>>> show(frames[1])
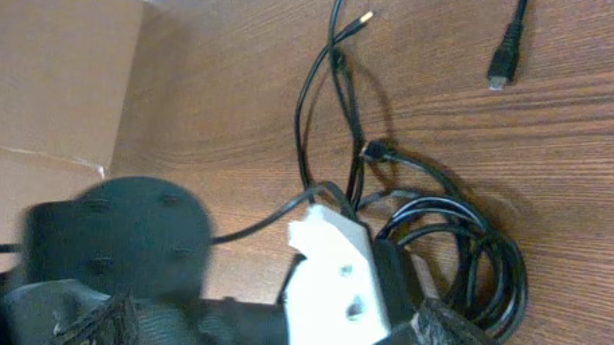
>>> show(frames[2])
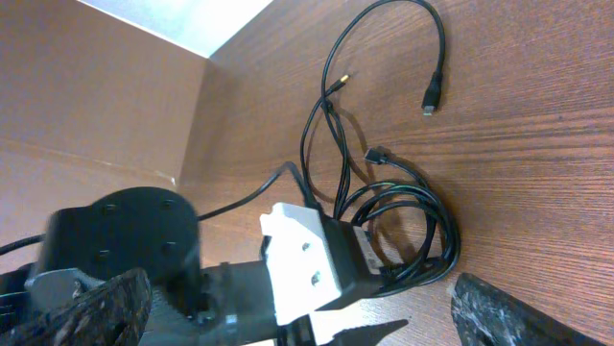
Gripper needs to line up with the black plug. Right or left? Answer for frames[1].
right
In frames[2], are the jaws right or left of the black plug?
left
